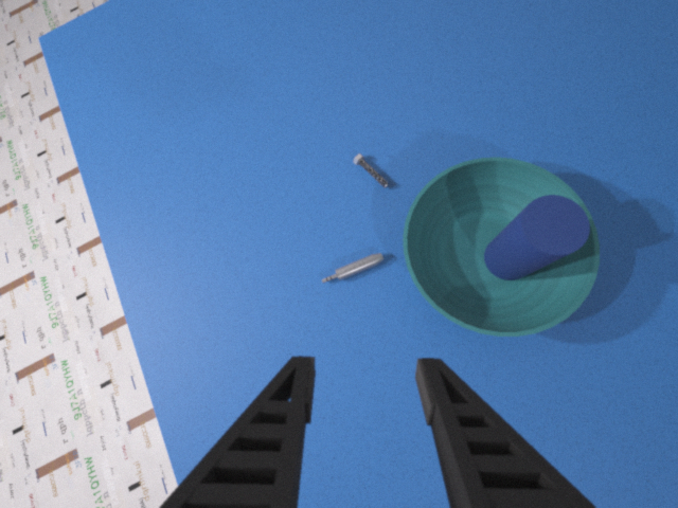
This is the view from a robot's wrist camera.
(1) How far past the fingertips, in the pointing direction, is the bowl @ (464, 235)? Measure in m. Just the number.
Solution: 0.209
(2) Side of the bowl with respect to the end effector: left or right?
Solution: right
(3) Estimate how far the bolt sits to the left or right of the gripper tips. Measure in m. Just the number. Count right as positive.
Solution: 0.020
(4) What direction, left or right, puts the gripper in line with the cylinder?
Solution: right
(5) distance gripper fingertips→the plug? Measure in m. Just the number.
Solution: 0.209
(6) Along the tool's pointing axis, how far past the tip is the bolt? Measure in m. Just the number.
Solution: 0.253
